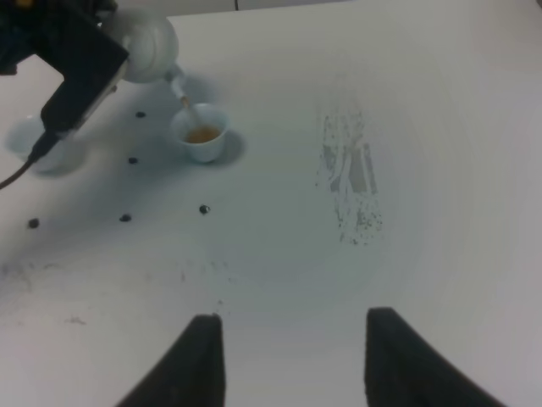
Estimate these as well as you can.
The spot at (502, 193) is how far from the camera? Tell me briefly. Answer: Estimated at 45.1 cm.
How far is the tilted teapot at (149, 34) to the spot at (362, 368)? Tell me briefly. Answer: I'd say 31.4 cm.
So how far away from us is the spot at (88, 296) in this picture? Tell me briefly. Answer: Depth: 41.9 cm.
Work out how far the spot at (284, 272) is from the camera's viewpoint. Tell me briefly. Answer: About 41.7 cm.
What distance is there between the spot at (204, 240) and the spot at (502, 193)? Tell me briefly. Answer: Estimated: 26.4 cm.
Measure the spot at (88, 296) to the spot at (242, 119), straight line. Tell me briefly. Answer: Approximately 24.1 cm.
